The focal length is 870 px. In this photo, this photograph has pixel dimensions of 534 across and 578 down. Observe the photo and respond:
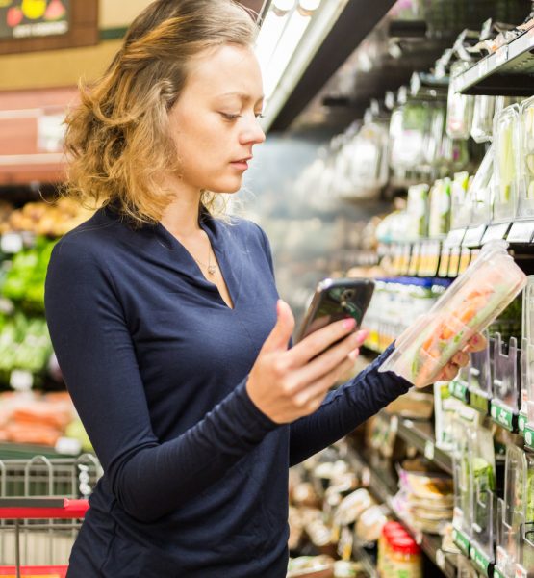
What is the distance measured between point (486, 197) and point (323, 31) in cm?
112

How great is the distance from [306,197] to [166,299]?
5430 millimetres

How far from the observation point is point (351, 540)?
444 cm

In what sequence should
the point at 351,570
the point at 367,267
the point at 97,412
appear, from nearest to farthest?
1. the point at 97,412
2. the point at 351,570
3. the point at 367,267

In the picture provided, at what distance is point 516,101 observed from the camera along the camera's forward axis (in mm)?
2416

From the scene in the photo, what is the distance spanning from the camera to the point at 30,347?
4.78 m

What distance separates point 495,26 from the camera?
2496 millimetres

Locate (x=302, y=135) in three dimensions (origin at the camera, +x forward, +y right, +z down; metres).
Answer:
(6.82, 0.28, -1.21)

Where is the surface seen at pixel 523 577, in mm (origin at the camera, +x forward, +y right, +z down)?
(1938, 574, 643)

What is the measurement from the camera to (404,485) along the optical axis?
3.58 meters

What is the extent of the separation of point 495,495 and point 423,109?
2023 mm

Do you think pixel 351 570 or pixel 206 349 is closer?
pixel 206 349

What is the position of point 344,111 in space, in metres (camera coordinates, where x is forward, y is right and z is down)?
(5.87, 0.53, -1.20)

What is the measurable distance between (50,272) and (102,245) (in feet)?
0.32

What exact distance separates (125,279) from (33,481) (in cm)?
259

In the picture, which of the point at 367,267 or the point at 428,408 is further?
the point at 367,267

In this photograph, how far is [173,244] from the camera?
158 cm

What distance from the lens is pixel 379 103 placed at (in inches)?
203

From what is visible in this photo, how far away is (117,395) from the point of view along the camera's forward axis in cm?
136

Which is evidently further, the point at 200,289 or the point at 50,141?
the point at 50,141

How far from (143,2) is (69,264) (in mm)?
4362

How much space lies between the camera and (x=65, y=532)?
3074 mm

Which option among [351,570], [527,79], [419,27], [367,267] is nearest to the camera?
[527,79]
